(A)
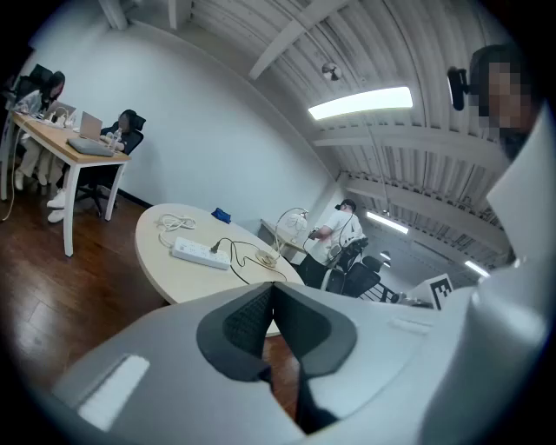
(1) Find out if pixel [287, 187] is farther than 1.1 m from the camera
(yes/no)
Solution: Yes
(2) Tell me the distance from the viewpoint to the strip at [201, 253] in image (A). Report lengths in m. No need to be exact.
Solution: 0.4
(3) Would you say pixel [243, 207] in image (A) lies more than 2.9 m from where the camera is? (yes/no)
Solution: No
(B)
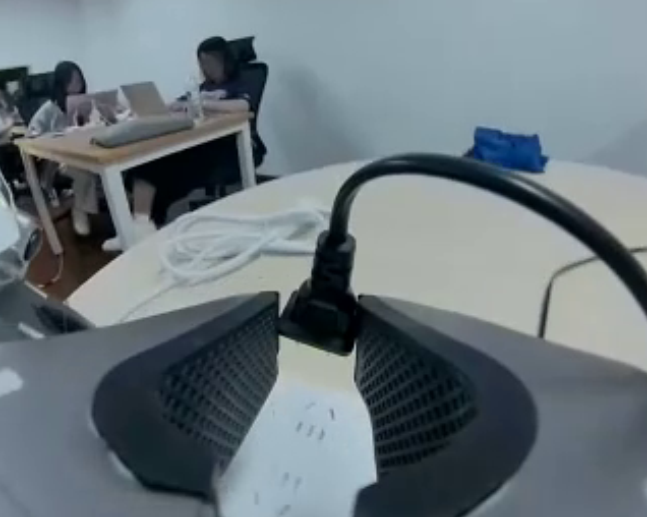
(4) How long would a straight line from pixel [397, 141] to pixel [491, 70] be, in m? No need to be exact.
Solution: 0.6
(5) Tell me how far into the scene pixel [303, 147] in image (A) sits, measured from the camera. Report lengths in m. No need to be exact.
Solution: 2.4
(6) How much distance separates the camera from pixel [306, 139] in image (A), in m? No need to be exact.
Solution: 2.2
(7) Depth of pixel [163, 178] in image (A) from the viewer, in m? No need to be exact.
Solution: 1.4
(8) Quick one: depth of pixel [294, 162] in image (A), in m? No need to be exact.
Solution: 2.5
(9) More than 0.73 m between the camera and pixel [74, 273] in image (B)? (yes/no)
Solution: Yes
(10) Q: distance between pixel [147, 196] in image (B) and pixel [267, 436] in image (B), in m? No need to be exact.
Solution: 1.3
